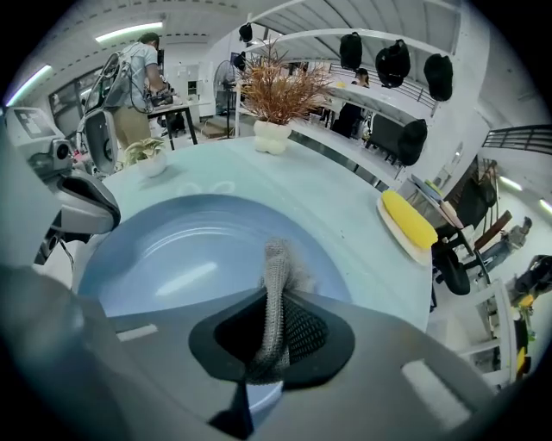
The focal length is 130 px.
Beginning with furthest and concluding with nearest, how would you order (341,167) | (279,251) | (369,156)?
(369,156)
(341,167)
(279,251)

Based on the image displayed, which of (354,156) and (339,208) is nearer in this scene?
(339,208)

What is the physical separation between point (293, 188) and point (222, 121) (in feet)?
12.567

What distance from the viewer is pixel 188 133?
237.0 cm

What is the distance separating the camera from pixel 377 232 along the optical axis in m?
0.199

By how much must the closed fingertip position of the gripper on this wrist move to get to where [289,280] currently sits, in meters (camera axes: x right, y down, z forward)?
(0.019, -0.002, 0.003)

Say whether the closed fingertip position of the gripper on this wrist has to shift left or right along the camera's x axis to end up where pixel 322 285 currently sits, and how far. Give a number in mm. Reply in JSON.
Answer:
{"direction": "right", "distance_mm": 54}

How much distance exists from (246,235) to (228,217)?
3.1cm

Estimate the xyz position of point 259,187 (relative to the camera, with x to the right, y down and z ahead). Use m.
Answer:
(-0.029, -0.063, 0.223)

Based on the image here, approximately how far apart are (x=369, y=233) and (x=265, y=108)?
1.118ft

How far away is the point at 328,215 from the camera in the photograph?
0.204 m

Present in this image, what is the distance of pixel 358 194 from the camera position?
10.72 inches

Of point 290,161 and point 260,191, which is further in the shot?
point 290,161

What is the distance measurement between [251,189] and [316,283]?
0.572 feet

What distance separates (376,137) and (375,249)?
1425mm

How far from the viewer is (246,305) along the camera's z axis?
0.074 m

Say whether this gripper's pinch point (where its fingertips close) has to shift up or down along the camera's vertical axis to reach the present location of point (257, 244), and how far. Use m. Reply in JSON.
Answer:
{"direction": "up", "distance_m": 0.029}

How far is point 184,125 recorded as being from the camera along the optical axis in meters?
2.378

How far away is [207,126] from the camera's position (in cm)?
244.7

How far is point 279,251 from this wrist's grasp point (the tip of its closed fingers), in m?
0.031

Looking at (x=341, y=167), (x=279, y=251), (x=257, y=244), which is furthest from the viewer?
(x=341, y=167)

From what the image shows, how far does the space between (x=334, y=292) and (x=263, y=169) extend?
0.256 meters

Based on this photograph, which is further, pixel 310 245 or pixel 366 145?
pixel 366 145

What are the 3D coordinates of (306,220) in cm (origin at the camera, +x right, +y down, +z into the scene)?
(4.6, -0.3, 18.8)

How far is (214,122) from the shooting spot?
261.9 cm

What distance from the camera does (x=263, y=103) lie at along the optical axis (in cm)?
23.2

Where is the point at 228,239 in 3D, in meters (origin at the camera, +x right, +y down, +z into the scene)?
(-0.053, 0.018, 0.141)
